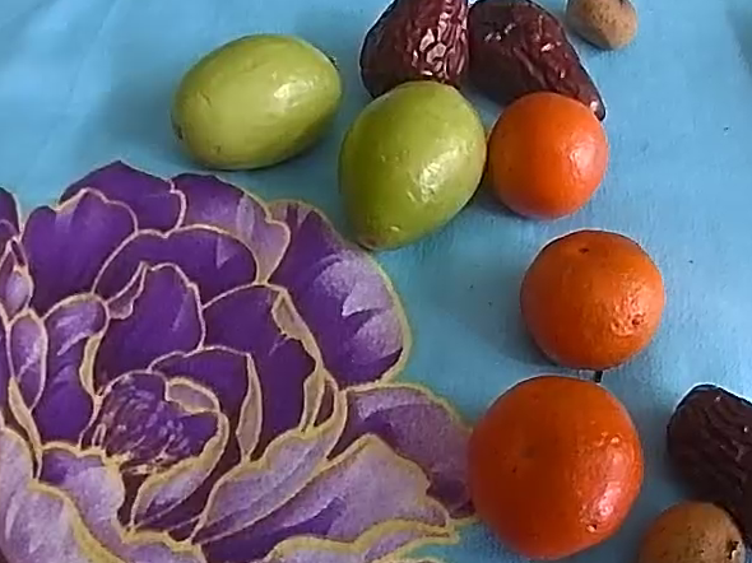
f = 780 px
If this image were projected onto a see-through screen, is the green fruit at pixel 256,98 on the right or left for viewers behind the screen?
right
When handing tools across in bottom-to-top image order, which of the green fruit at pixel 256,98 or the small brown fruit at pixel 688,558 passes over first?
the small brown fruit
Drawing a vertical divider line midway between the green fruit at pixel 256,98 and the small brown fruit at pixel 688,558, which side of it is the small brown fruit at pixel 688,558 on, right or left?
right
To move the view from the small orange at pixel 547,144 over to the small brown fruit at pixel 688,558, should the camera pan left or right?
right
